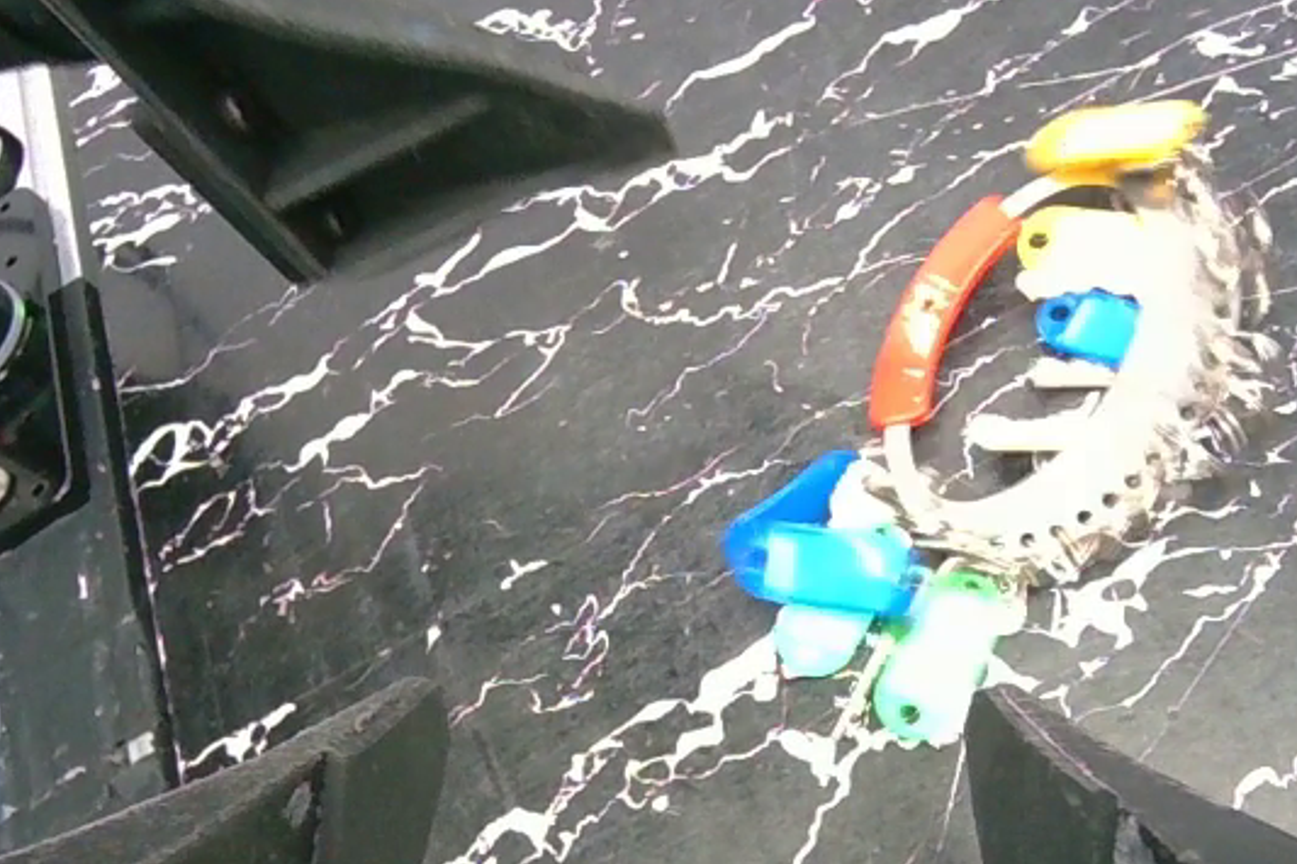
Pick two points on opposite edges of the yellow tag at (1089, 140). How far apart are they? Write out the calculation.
Physical size ≈ 4.9 cm
Endpoints: (1026, 146), (1201, 130)
Size in pixels = √((1201 - 1026)² + (146 - 130)²) = 176 px
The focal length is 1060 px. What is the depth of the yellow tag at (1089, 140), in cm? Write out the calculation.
Depth = focal length · physical size / size in pixels = 1060 · 4.9 / 176 = 29.5 cm
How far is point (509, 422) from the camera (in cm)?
36.2
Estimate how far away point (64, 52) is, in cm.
22.3
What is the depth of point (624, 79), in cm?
41.6
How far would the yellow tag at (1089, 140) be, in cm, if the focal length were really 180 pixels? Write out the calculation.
Depth = focal length · physical size / size in pixels = 180 · 4.9 / 176 = 5.0 cm
